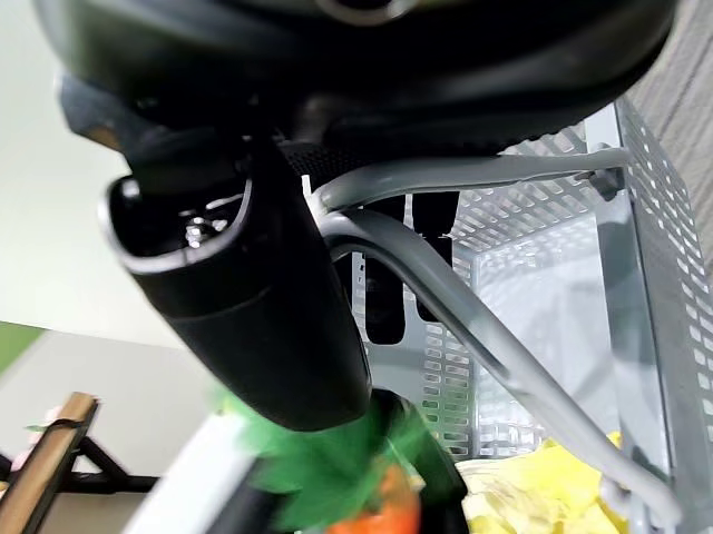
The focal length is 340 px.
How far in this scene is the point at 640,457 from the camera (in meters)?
0.14

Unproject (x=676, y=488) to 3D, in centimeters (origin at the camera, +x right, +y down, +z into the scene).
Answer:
(12.4, 8.2, 12.7)

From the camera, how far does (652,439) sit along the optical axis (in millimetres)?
140

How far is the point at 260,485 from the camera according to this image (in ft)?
0.34

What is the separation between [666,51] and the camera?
0.70 meters

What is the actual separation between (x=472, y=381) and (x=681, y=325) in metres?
0.26

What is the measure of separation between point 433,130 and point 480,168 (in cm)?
3.0

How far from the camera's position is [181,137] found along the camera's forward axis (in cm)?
5.2

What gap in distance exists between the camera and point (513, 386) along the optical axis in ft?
0.36

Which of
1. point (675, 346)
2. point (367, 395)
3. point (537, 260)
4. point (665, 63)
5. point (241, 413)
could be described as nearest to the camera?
point (367, 395)

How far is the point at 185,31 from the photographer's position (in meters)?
0.04

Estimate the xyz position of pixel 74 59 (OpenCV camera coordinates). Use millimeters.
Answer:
(-39, -30, 46)

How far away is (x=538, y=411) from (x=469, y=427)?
31.7 centimetres

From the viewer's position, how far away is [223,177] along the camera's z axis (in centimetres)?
5.5

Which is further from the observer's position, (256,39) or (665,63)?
(665,63)

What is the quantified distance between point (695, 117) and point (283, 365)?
3.033 ft

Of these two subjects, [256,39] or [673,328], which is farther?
[673,328]

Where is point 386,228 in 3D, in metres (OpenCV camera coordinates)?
(0.007, -0.012, 0.082)

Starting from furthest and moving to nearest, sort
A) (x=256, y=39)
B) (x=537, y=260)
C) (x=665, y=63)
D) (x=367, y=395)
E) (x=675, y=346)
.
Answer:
(x=665, y=63), (x=537, y=260), (x=675, y=346), (x=367, y=395), (x=256, y=39)

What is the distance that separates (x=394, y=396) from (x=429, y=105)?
0.319 ft

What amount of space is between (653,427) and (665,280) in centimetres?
8.7

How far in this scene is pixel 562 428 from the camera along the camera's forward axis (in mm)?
116

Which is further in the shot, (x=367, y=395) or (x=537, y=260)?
(x=537, y=260)
